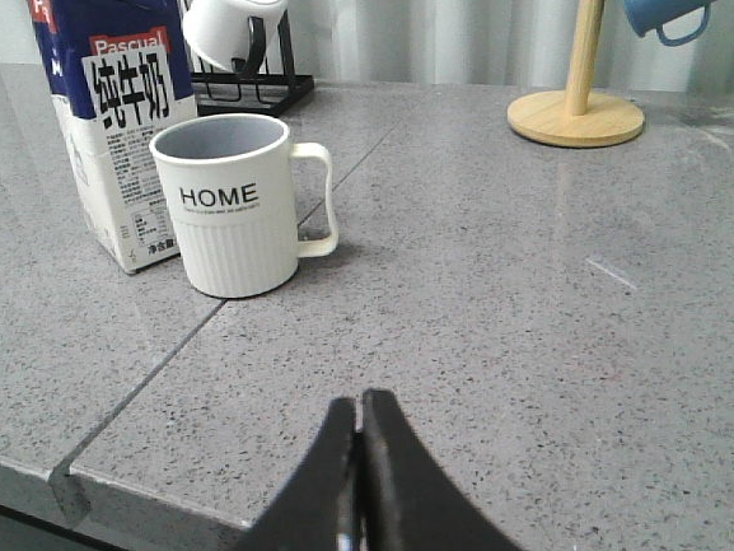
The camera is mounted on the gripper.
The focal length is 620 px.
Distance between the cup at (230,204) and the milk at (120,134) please 0.097 m
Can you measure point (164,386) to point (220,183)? 0.113 m
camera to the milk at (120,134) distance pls 0.388 m
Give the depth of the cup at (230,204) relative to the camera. 0.352 m
